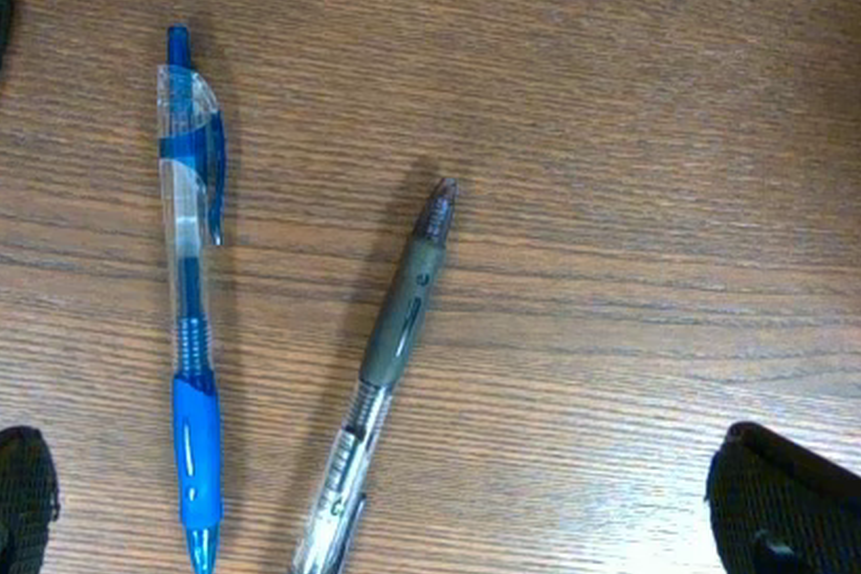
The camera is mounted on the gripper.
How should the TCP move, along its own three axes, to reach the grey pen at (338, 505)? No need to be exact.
left by 1 centimeter, then down by 7 centimeters, then forward by 6 centimeters
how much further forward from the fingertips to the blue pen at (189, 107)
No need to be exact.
roughly 9 centimeters
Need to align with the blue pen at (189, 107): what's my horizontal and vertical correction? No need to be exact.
left by 5 centimeters, then up by 2 centimeters
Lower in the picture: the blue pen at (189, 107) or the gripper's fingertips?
the gripper's fingertips
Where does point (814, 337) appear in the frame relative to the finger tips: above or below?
above
